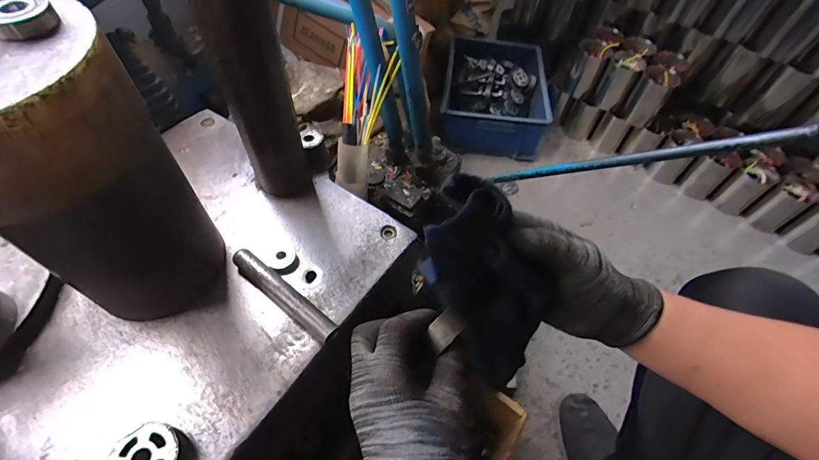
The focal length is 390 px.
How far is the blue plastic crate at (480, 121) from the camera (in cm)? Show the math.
Edge pixels: (496, 40), (496, 156)
Real size ≈ 35.9 cm
Apparent size = 156 - 40 = 116 px
Distance = focal length * real size / apparent size = 390 * 35.9 / 116 = 120.7 cm
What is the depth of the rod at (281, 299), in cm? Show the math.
Edge pixels: (234, 253), (329, 335)
Real size ≈ 13.1 cm
Apparent size = sqrt((329 - 234)^2 + (335 - 253)^2) = 125 px
Distance = focal length * real size / apparent size = 390 * 13.1 / 125 = 40.9 cm
